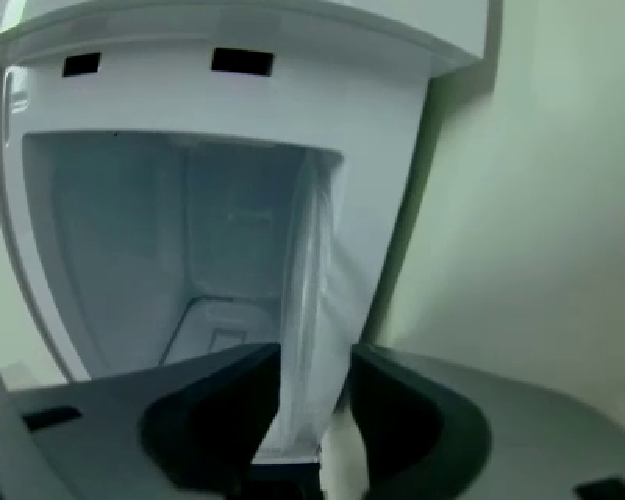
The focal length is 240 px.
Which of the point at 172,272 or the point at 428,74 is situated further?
the point at 172,272

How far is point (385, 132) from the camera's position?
99 mm

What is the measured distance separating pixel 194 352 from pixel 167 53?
374mm

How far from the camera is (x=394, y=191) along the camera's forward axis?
0.11m

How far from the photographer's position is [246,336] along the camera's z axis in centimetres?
39.0

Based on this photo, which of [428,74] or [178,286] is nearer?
[428,74]

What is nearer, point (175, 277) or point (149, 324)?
point (149, 324)

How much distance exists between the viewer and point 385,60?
76 mm

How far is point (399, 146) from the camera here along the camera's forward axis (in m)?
0.10

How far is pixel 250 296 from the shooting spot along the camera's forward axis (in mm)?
432

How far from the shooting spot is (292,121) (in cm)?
10.0

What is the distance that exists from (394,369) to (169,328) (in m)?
0.35

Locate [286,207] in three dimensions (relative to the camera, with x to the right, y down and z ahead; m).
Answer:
(-0.041, -0.068, 0.366)

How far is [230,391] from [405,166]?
0.11 m

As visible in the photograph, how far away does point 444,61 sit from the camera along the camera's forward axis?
2.75 inches

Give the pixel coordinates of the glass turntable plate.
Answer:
(310, 286)

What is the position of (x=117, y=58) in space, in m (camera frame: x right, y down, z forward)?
(-0.080, -0.077, 0.061)

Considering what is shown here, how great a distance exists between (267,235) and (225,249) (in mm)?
77
